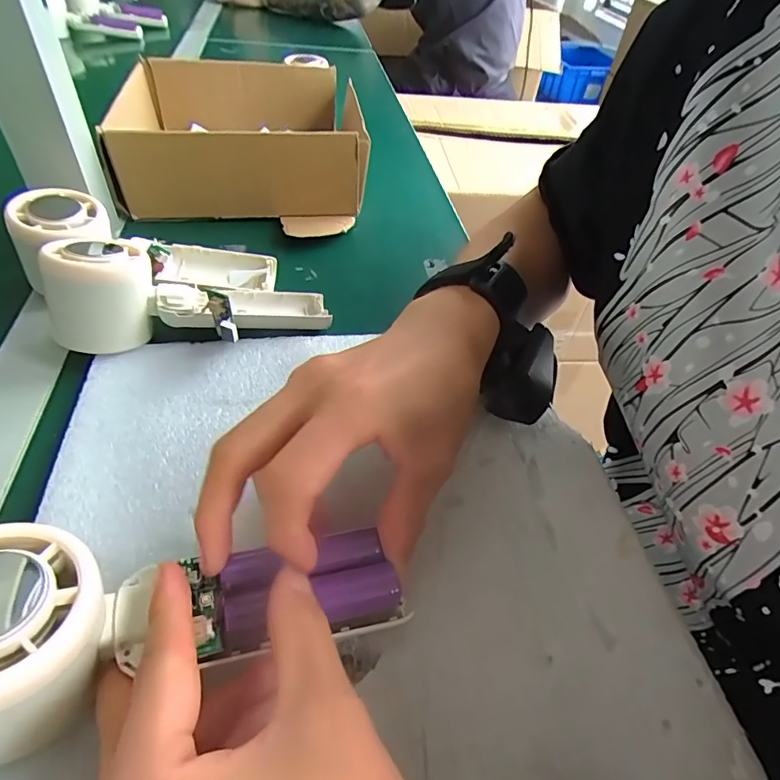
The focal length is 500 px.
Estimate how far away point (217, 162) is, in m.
0.44
